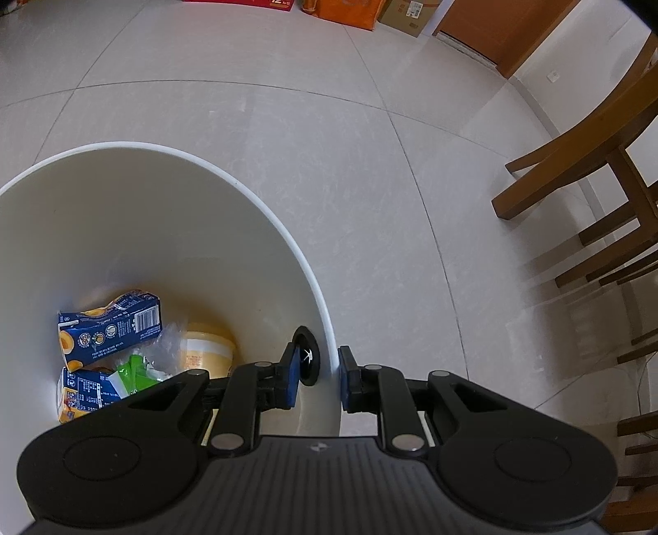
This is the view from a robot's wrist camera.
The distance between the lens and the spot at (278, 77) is 0.540 m.
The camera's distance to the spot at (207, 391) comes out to 0.082 m.
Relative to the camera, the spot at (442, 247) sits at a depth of 0.498 m.
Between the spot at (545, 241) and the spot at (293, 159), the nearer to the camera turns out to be the spot at (293, 159).
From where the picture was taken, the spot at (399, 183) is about 0.521 m away.
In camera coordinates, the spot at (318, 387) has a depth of 0.125 m.
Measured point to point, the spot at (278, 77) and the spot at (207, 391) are 0.668 m apart.
